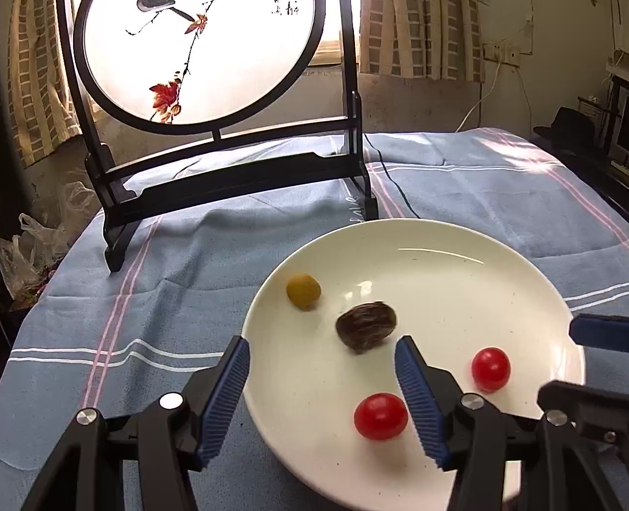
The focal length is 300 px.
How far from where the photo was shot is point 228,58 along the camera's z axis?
0.936ft

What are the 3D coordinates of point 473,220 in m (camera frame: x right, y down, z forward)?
(0.196, -0.044, 0.339)

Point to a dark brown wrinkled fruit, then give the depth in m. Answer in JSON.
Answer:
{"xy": [366, 327], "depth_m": 0.196}

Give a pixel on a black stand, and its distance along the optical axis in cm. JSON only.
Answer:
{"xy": [207, 41], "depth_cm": 26.5}

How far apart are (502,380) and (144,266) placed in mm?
371

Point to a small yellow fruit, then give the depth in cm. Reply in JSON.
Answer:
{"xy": [303, 291], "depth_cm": 23.7}

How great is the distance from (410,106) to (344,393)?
1069mm

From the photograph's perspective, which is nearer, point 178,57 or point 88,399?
point 88,399

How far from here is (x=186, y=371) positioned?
0.216 m

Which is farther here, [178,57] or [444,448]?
[178,57]

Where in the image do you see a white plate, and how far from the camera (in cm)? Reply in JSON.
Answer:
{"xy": [498, 268], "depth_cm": 24.4}

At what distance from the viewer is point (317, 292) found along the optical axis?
0.792 feet

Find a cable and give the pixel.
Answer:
(390, 179)

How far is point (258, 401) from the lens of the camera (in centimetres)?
16.4

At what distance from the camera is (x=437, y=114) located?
98.6 centimetres

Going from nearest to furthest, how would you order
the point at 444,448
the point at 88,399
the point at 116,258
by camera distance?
the point at 444,448 < the point at 88,399 < the point at 116,258

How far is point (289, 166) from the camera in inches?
14.90

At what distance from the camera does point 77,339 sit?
237mm

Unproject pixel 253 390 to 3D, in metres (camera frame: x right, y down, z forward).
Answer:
(-0.038, 0.082, 0.168)

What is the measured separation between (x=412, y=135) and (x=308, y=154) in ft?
1.019

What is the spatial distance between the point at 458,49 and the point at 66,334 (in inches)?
44.64

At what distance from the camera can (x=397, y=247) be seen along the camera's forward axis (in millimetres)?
281
